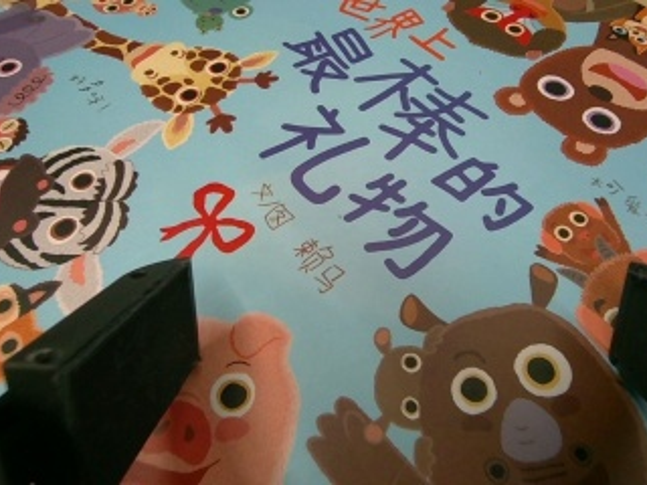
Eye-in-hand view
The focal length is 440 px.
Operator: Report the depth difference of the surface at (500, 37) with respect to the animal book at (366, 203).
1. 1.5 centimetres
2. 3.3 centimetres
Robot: 2. 3.3 centimetres
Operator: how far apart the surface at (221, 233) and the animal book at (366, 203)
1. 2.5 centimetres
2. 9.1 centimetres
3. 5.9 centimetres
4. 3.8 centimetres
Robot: 4. 3.8 centimetres
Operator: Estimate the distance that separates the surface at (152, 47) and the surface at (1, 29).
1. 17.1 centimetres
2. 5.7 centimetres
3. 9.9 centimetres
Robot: 2. 5.7 centimetres
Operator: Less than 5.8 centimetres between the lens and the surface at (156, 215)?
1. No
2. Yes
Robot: 1. No
